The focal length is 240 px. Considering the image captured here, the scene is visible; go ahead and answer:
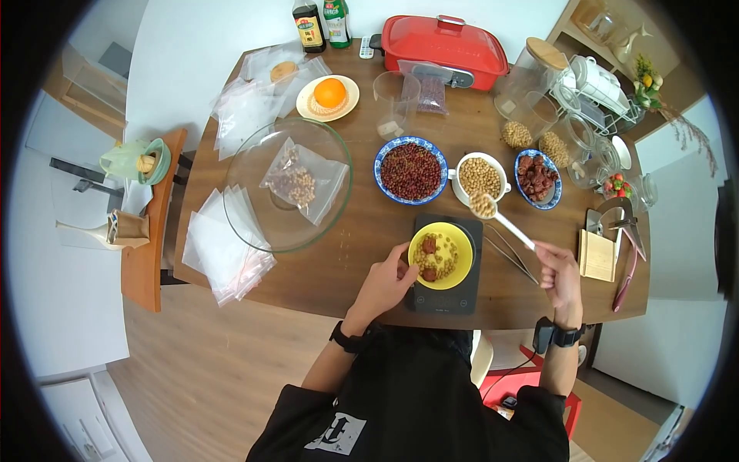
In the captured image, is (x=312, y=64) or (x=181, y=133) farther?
(x=181, y=133)

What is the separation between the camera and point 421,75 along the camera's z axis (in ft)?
1.502

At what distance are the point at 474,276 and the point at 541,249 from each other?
160mm

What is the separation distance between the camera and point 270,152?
0.485 m

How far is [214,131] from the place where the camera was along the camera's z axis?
50.5cm

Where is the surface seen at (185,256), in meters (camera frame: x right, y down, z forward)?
(-0.445, 0.039, 0.432)

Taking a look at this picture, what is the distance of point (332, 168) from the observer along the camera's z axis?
46.3 centimetres

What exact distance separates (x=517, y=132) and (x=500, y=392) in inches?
35.81

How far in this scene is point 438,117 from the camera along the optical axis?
1.629ft

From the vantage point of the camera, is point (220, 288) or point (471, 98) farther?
point (471, 98)

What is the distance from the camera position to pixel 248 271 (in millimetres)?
450

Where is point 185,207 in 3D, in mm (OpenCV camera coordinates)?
(-507, -88, 488)

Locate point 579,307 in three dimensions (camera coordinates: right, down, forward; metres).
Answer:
(0.333, 0.108, 0.265)

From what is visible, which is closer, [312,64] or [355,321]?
[355,321]

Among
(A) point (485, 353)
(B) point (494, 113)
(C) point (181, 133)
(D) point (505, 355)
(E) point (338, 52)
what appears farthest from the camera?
(D) point (505, 355)

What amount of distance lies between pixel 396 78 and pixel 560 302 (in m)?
0.574

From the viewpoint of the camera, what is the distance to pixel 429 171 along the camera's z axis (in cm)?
45.0

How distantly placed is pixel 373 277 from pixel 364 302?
0.144ft

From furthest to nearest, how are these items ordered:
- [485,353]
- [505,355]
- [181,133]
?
1. [505,355]
2. [181,133]
3. [485,353]

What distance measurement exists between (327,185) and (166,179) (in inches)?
38.88

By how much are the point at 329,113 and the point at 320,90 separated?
0.066m

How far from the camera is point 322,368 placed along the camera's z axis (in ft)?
1.172

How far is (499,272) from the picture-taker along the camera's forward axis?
46.0 centimetres
